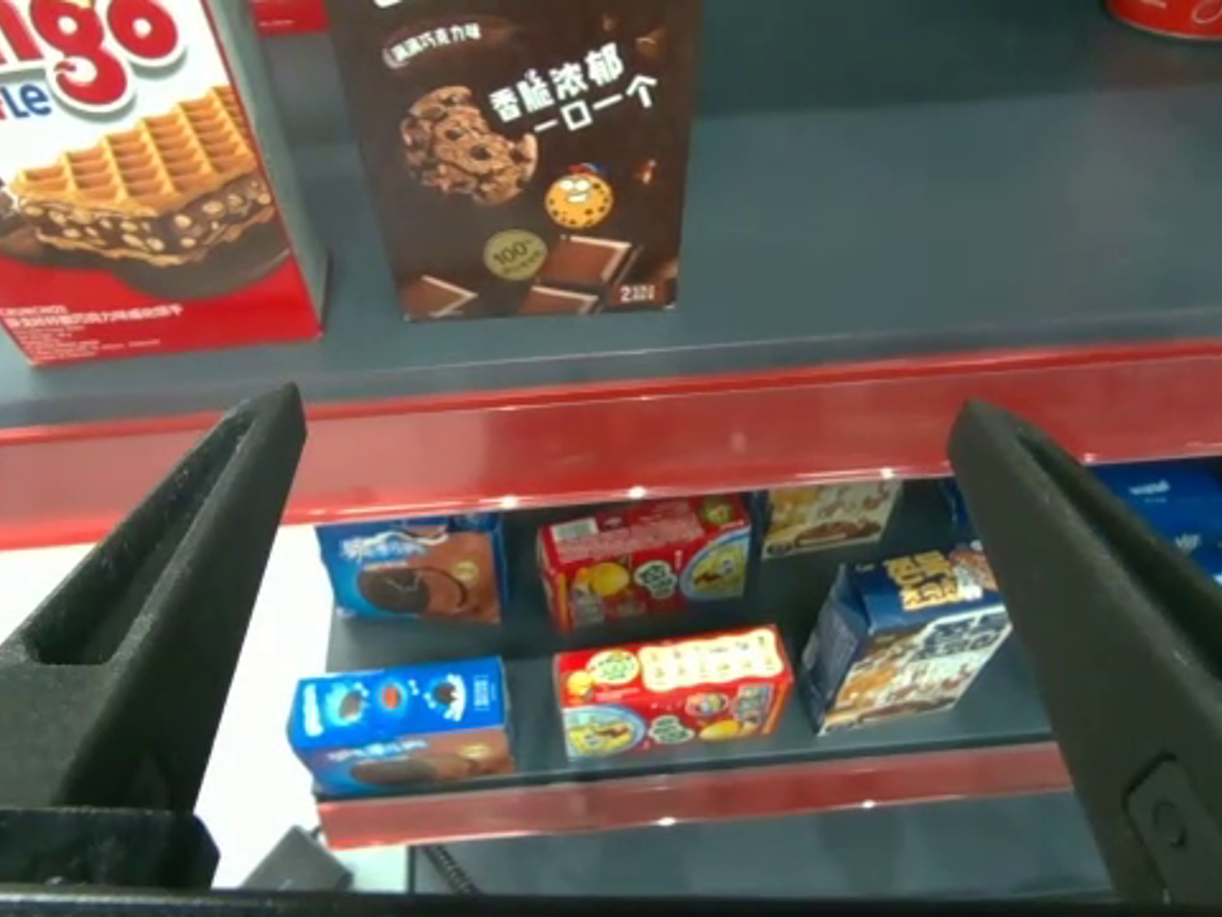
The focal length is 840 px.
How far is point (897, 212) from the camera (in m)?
0.269
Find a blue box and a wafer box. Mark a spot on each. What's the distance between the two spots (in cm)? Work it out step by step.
Blue box: at (393, 727), depth ~ 47.1 cm
Wafer box: at (105, 202), depth ~ 20.7 cm
Gap in the image plane ~ 21.2 cm
Depth gap = 47.1 - 20.7 = 26.4 cm
Straight-line distance = sqrt(gap in the image plane**2 + depth gap**2) = sqrt(21.2**2 + 26.4**2) = 33.9 cm
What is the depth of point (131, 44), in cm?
17.9
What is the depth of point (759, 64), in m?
0.327
